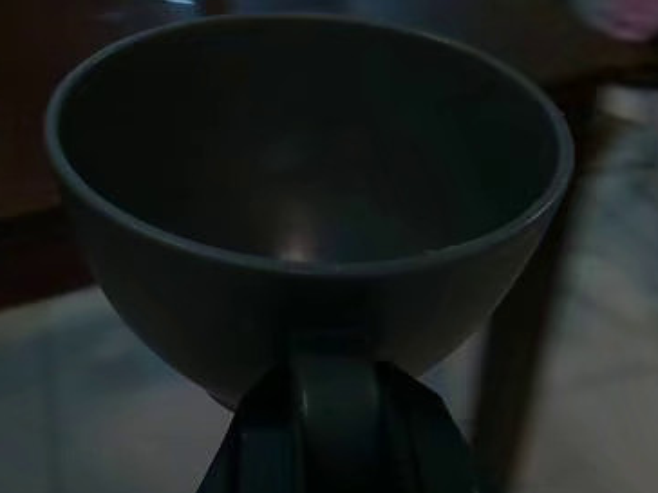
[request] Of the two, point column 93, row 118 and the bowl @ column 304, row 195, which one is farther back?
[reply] The bowl @ column 304, row 195
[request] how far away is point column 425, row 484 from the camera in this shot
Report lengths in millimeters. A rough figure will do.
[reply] 76 mm
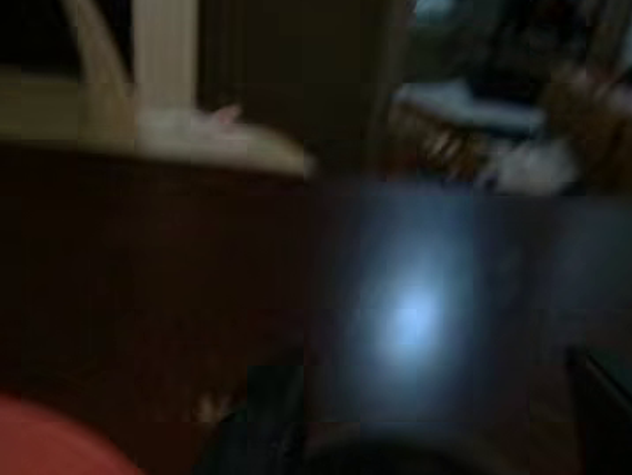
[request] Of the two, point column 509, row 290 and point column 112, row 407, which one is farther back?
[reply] Point column 509, row 290
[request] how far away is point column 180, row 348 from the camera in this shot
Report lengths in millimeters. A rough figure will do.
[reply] 330 mm
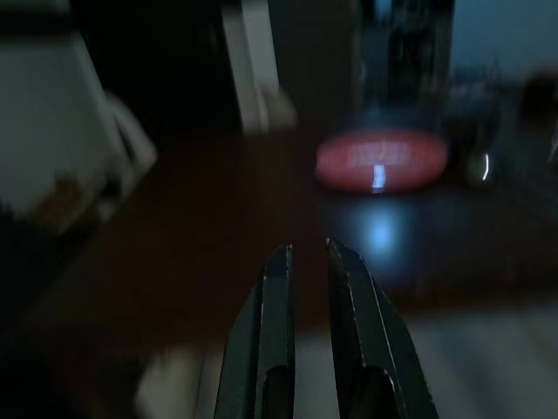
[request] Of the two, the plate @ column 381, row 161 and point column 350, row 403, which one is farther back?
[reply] The plate @ column 381, row 161
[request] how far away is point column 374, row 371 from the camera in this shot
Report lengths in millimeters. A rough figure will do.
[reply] 65 mm
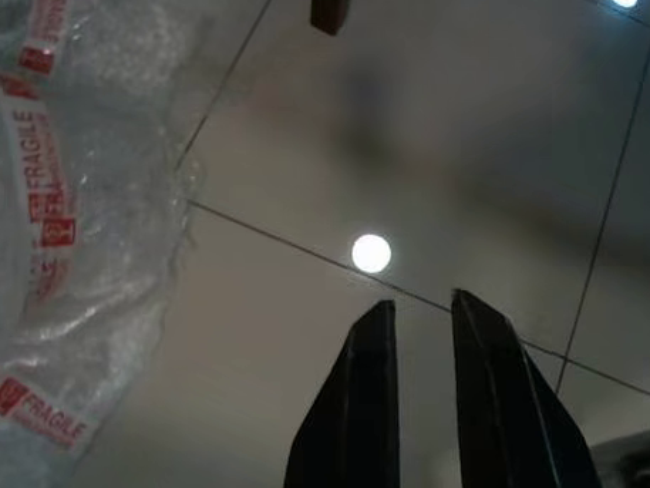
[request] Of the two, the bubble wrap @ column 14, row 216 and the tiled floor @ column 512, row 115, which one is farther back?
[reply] The tiled floor
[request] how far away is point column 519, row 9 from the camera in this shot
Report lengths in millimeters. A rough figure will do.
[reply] 865 mm
